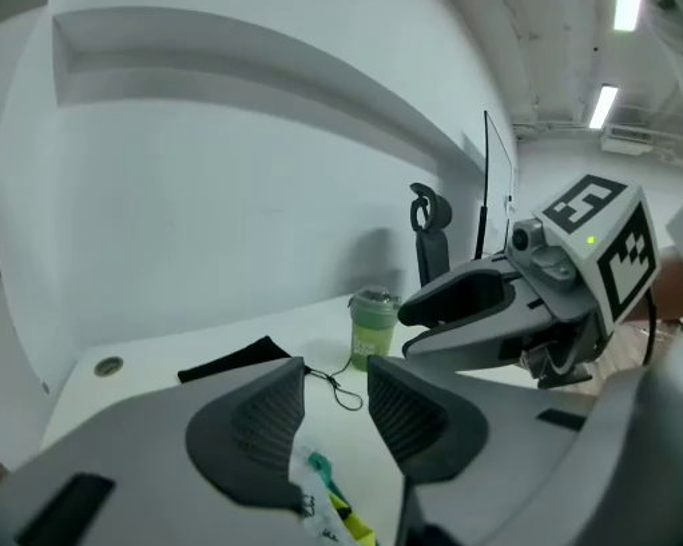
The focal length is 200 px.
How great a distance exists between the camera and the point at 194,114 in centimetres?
33.8

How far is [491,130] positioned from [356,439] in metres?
1.502

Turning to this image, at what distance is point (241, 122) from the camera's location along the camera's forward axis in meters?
0.416

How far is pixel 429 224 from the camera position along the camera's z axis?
57.0cm

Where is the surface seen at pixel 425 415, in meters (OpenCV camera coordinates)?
(0.032, 0.055, 0.066)

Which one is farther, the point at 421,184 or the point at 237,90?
the point at 421,184

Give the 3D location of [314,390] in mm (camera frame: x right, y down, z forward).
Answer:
(-43, 195, 308)

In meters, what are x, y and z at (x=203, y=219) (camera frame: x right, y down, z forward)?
(-0.344, -0.130, 0.433)

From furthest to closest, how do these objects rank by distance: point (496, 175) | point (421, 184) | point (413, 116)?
point (496, 175) → point (413, 116) → point (421, 184)

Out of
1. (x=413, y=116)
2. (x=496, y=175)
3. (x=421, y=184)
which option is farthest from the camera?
(x=496, y=175)

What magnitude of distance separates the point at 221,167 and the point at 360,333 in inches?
19.98

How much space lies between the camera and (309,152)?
0.566 m

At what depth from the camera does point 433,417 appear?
62 mm

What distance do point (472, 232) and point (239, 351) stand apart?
2006 millimetres

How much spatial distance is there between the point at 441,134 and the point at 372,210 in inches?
21.30

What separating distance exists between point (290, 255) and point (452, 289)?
1.722ft

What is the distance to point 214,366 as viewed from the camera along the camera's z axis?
317 mm

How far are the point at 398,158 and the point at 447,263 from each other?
526 mm

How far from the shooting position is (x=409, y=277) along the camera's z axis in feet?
3.608

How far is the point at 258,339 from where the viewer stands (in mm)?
405

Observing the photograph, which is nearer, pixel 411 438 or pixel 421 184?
pixel 411 438

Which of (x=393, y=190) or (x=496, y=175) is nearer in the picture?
(x=393, y=190)

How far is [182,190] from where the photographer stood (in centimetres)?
38.2
